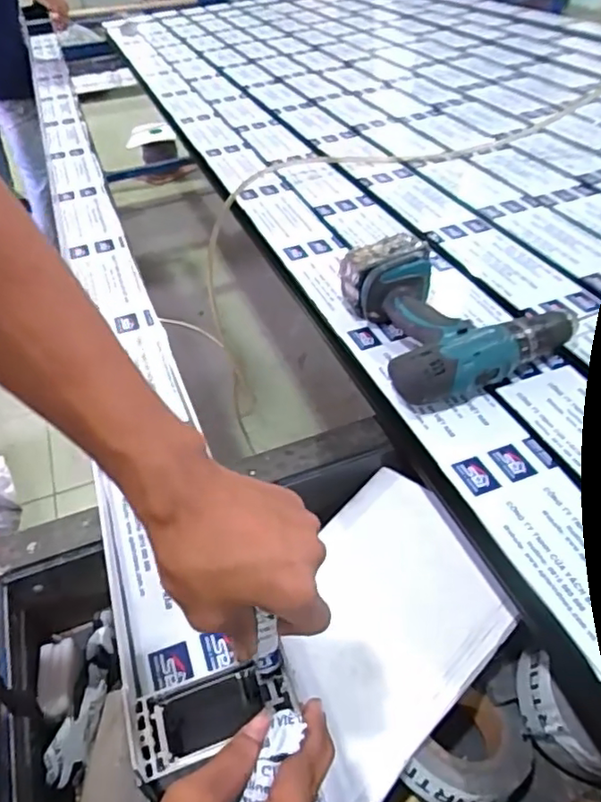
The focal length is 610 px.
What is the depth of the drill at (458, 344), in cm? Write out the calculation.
Edge pixels: (347, 252), (554, 353)
True size: about 27.1 cm
Size in the image = sqrt((554 - 347)^2 + (353 - 252)^2) = 230 px
Depth = focal length * true size / size in the image = 610 * 27.1 / 230 = 71.9 cm
